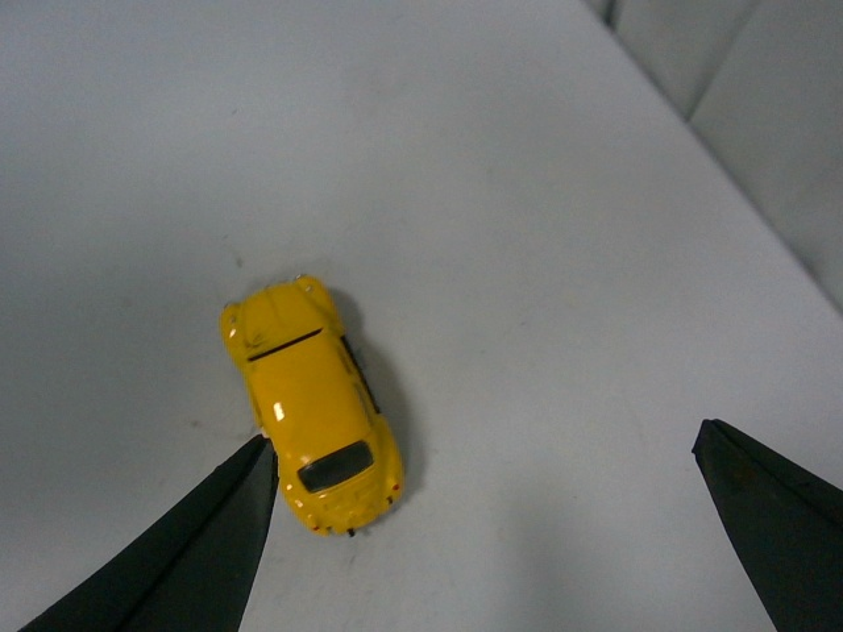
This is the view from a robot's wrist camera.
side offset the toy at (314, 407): 4.6 cm to the left
